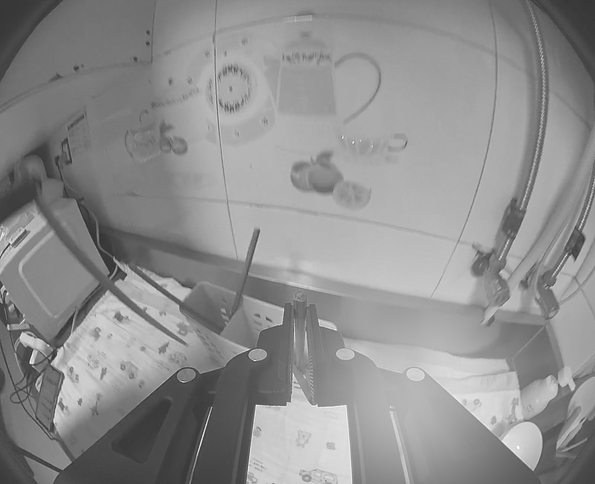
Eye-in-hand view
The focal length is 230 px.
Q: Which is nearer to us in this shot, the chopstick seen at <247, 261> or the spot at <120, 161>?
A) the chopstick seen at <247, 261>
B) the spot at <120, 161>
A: A) the chopstick seen at <247, 261>
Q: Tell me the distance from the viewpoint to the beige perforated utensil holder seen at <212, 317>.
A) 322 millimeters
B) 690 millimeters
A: A) 322 millimeters
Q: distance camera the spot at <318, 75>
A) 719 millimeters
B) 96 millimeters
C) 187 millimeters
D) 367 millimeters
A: C) 187 millimeters
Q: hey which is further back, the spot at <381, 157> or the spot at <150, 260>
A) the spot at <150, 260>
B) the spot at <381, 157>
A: A) the spot at <150, 260>
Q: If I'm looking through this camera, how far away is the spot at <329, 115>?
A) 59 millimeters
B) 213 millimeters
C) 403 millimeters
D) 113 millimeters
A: B) 213 millimeters
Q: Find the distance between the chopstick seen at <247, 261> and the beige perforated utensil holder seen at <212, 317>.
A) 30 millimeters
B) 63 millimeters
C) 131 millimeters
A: C) 131 millimeters
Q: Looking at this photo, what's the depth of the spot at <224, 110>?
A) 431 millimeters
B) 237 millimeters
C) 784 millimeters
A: B) 237 millimeters
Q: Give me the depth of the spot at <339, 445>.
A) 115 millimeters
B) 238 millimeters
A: B) 238 millimeters
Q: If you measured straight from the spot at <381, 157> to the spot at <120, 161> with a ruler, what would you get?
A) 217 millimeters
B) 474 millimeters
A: B) 474 millimeters
